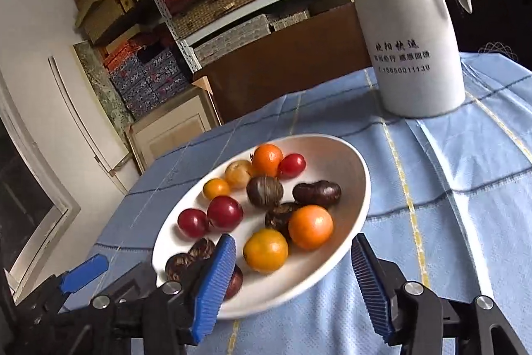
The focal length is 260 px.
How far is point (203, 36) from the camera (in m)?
1.033
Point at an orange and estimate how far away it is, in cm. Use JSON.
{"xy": [310, 226], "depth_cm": 20.0}
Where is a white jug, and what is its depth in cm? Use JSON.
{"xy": [412, 29], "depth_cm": 25.1}
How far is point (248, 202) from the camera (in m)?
0.315
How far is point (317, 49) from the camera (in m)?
1.016
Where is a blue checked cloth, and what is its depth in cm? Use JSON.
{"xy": [499, 223], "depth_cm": 15.6}
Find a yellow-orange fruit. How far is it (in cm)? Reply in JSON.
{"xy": [266, 250], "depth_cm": 19.5}
